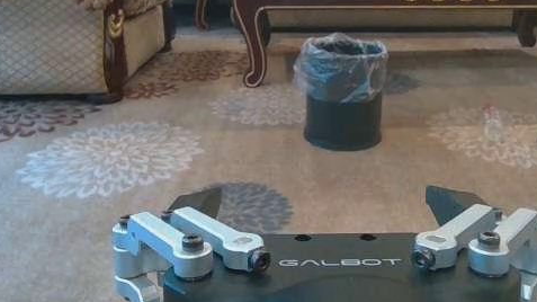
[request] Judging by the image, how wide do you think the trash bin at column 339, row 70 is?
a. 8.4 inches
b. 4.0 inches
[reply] a
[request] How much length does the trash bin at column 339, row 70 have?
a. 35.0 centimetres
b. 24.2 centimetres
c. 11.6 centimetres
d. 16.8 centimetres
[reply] a
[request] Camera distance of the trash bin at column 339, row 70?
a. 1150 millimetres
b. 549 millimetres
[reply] a
